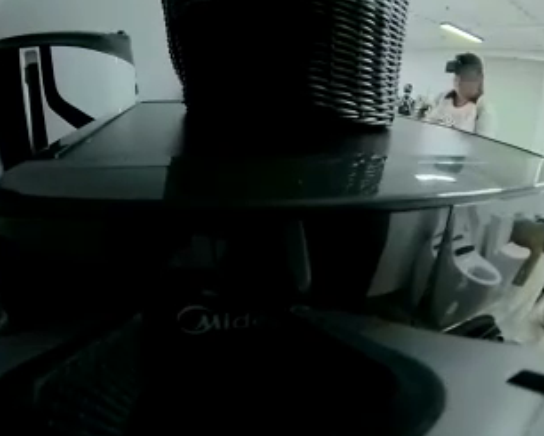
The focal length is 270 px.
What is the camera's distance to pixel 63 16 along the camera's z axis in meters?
0.886

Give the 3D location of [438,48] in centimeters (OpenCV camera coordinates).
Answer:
(304.8, -276.9, 389.4)

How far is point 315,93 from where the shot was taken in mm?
263

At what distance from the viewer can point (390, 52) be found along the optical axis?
0.926 ft

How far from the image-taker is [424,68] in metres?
3.939

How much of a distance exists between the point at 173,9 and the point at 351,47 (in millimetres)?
227

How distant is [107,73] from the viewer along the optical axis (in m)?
0.749

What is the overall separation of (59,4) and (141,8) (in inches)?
18.24

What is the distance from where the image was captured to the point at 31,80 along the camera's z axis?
1.950 ft

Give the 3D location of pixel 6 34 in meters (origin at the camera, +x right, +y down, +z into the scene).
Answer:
(-1.419, -0.962, 0.790)

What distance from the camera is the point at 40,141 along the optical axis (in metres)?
0.694

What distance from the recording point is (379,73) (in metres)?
0.280

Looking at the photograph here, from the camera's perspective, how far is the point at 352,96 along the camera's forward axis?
27.4 centimetres

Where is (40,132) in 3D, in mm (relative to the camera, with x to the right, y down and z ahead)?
(-800, -275, 682)

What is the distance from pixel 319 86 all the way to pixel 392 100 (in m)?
0.113
